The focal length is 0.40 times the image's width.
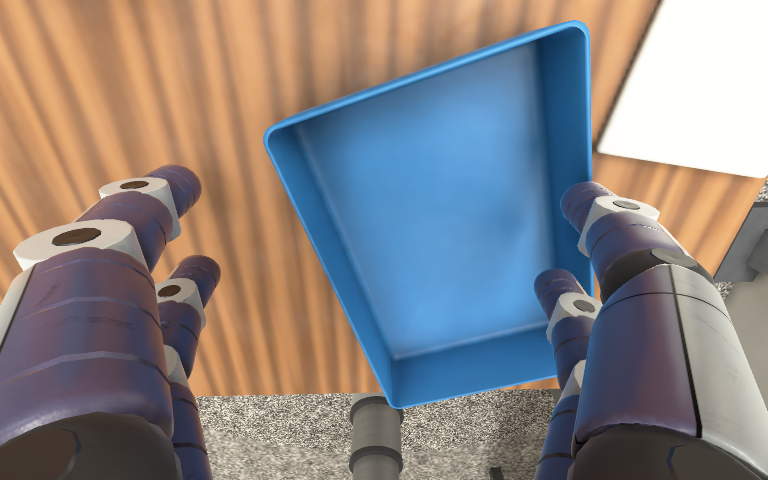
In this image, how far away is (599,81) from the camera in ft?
0.736

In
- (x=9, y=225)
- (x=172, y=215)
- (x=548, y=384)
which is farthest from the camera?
(x=548, y=384)

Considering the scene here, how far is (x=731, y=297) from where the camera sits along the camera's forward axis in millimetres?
1276

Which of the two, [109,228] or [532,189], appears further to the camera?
[532,189]

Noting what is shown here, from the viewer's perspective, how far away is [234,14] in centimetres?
20.5

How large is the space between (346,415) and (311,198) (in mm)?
1679

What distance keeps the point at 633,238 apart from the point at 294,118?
167 millimetres

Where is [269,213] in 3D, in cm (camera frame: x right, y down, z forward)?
(-9.5, -2.2, 26.9)

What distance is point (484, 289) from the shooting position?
0.996 ft

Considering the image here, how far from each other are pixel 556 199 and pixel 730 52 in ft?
0.442

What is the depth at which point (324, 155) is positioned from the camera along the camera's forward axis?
244mm

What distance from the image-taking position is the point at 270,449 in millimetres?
1767

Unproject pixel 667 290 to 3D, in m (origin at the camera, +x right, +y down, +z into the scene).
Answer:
(0.075, 0.013, 0.086)

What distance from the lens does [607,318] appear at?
8.7 centimetres

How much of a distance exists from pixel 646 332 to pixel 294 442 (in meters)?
2.050

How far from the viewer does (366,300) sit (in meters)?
0.305

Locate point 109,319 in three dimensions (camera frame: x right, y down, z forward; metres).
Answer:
(-0.060, 0.017, 0.071)

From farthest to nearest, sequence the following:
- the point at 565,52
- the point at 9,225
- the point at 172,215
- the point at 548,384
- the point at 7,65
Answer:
the point at 548,384 → the point at 9,225 → the point at 7,65 → the point at 565,52 → the point at 172,215

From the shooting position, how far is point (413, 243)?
28.0 cm

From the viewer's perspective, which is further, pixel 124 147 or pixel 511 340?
pixel 511 340

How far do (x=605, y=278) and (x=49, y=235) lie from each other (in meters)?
0.183

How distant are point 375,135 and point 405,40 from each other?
6.3 centimetres

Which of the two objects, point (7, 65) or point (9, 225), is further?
point (9, 225)
